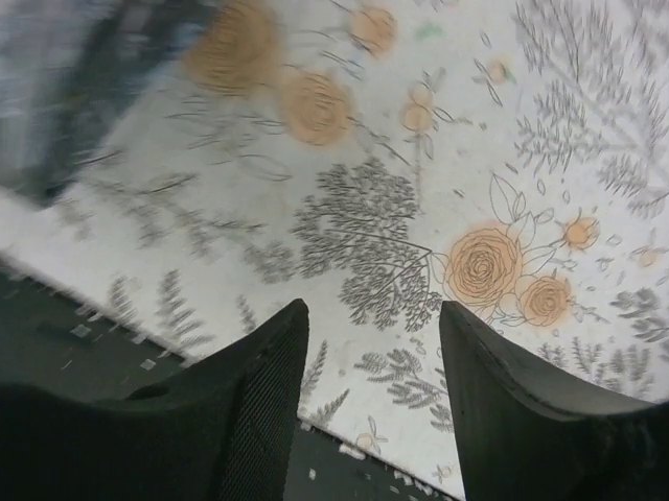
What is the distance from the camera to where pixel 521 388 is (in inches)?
2.90

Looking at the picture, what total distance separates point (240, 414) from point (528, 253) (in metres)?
0.179

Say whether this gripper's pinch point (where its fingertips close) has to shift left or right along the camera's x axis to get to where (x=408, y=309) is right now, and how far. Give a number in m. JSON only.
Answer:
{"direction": "right", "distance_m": 0.021}

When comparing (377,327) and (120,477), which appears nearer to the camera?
(120,477)

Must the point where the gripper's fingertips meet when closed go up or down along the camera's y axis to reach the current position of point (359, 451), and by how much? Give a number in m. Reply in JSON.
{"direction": "down", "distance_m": 0.080}

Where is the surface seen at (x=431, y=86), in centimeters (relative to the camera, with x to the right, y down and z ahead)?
(4.1, -7.0, 19.0)

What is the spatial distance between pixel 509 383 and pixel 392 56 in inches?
5.88

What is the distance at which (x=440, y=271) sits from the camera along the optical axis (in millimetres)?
209

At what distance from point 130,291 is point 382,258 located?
0.344ft

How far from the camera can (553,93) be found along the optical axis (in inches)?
7.83

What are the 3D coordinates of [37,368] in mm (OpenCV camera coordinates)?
(-117, 47, 189)

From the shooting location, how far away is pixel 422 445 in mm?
229

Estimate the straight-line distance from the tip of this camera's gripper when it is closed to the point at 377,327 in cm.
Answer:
6.4

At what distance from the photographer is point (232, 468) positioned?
7.4cm

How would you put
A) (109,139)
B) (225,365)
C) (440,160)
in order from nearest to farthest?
1. (225,365)
2. (109,139)
3. (440,160)

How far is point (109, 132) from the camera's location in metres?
0.175

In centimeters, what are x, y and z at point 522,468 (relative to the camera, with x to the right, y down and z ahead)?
(2.8, 3.2, 6.4)

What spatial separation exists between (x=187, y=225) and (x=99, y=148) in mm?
41

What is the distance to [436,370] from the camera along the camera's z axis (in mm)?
221

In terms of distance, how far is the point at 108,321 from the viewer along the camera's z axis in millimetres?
189

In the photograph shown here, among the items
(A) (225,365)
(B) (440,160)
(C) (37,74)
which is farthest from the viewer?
(B) (440,160)

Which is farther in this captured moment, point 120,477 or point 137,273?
point 137,273

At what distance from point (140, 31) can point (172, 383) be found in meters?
0.121

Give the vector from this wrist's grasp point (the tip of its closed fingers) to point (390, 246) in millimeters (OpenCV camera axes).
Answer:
(12, -22, 54)

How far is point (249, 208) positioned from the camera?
0.189 meters

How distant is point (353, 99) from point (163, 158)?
78mm

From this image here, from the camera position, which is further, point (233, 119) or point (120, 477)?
point (233, 119)
